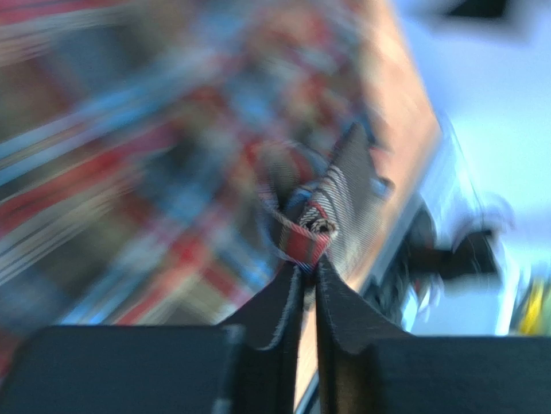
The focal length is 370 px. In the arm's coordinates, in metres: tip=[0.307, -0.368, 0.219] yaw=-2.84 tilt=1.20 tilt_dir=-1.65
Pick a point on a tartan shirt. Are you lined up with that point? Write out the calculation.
Tartan shirt: pixel (117, 99)
Going straight down, the gripper lands at: (133, 263)
Gap right in the image ≈ -0.027 m
Gap up in the image ≈ 0.123 m
Image right, in the arm's axes = (cos(yaw), sin(yaw)) = (cos(-2.84), sin(-2.84)) = (-0.955, -0.297)
Image up, in the arm's axes = (-sin(yaw), cos(yaw)) = (0.297, -0.955)
Move = gap right * image right + gap up * image up = -0.027 * (-0.955, -0.297) + 0.123 * (0.297, -0.955) = (0.062, -0.109) m
New position = tip + move = (0.307, -0.368) + (0.062, -0.109) = (0.369, -0.477) m
Length of the move = sqrt(0.062^2 + (-0.109)^2) = 0.125 m
Lined up (within 0.02 m)? 0.125 >= 0.02, so no
